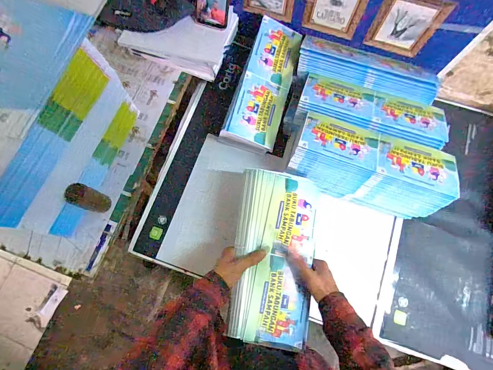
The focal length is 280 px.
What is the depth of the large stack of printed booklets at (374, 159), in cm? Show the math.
Opposite edges: (296, 147), (459, 197)
Real span ≈ 36.3 cm
Apparent span = sqrt((459 - 296)^2 + (197 - 147)^2) = 170 px
Distance from the camera = focal length * real span / apparent span = 280 * 36.3 / 170 = 59.8 cm
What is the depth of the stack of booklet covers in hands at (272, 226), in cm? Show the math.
Opposite edges: (283, 172), (265, 346)
Real span ≈ 33.2 cm
Apparent span = sqrt((283 - 265)^2 + (346 - 172)^2) = 175 px
Distance from the camera = focal length * real span / apparent span = 280 * 33.2 / 175 = 53.1 cm
